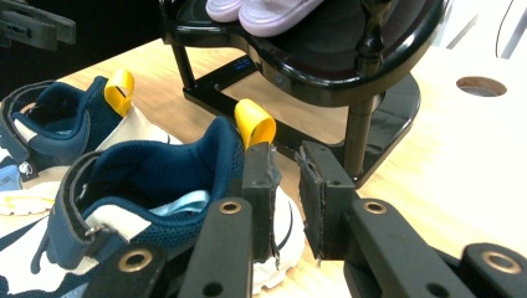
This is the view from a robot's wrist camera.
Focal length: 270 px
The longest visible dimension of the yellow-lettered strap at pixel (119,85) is 3.2 centimeters.
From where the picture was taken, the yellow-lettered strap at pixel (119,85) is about 19.2 centimeters away.
